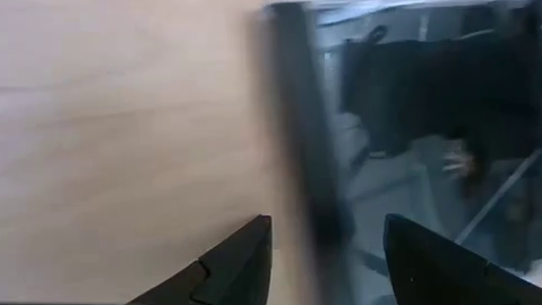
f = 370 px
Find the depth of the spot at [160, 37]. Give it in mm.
96 millimetres or so.
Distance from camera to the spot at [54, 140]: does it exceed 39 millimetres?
Yep
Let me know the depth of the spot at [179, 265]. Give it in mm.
Estimated at 98 millimetres.
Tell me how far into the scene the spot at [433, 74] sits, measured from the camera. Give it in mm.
The spot at [433, 74] sits about 133 millimetres away.
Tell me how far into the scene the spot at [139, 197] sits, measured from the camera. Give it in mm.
94 millimetres or so.
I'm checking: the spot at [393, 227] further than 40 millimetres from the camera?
Yep
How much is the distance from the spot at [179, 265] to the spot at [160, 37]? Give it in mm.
approx 60 millimetres
